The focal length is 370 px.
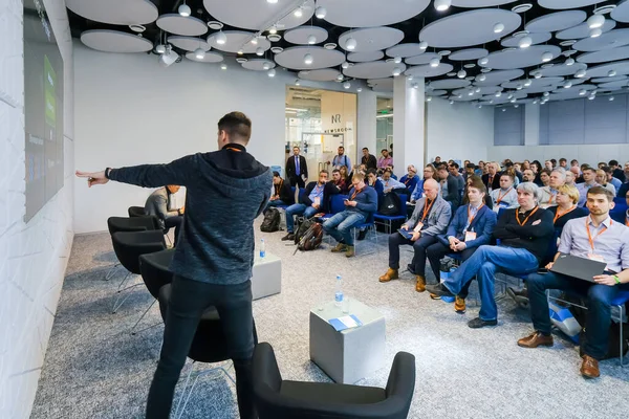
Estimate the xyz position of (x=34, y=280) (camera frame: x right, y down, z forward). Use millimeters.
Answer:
(-1846, 466, 2457)

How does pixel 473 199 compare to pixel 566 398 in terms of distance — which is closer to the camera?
pixel 566 398

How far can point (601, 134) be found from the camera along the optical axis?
48.5ft

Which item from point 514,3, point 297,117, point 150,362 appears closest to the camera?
point 150,362

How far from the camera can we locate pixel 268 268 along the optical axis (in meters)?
4.07

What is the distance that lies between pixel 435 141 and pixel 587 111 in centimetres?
653

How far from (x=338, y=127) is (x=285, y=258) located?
7.50 metres

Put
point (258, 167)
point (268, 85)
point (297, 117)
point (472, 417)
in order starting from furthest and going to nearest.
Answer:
point (297, 117), point (268, 85), point (472, 417), point (258, 167)

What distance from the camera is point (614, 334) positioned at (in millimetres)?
2867

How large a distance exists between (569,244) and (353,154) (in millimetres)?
8815

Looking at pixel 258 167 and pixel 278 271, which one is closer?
pixel 258 167

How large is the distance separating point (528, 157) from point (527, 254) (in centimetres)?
1424

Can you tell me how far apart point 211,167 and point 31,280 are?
167 centimetres

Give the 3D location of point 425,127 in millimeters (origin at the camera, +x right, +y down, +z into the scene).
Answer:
(4115, -3062, 13891)

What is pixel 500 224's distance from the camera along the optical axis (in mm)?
3859

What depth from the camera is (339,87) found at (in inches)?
439

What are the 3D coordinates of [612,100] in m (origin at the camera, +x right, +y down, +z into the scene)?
(11.49, -4.22, 14.38)

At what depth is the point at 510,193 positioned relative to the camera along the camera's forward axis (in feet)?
18.6

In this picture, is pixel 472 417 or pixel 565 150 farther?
pixel 565 150

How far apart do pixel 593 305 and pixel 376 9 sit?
4.50 meters

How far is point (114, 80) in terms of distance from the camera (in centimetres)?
785

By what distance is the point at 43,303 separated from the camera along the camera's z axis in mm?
2863

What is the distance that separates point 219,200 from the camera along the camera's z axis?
1648 mm
